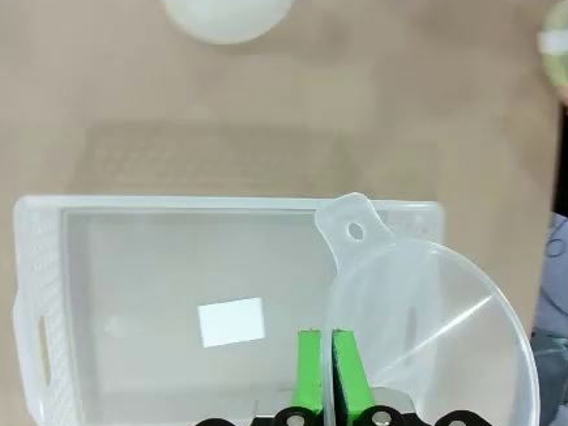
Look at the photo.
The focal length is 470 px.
### Depth to the spot at pixel x=127, y=135, please. In mm, please. No need to be exact.
343 millimeters.

### What is the distance between the camera and the spot at pixel x=530, y=241? In mm, please. No need to be exact.
435 millimeters.

### The spot at pixel x=397, y=275 or the spot at pixel x=430, y=149, which one's closer?
The spot at pixel x=397, y=275.

### Estimate the distance between the camera and the spot at pixel x=409, y=170. In mm, please. No need to be exact.
396 millimeters.

### Distance, the spot at pixel x=409, y=170 to the spot at pixel x=430, y=149? In mm, please. No need to be exact.
28 millimeters.

### How far off is the spot at pixel x=7, y=47 from the spot at pixel x=9, y=194? In mm, please. No need to be exact.
115 millimeters.

### Range to the spot at pixel x=9, y=194? In mm, please. No need to be exact.
326 millimeters.

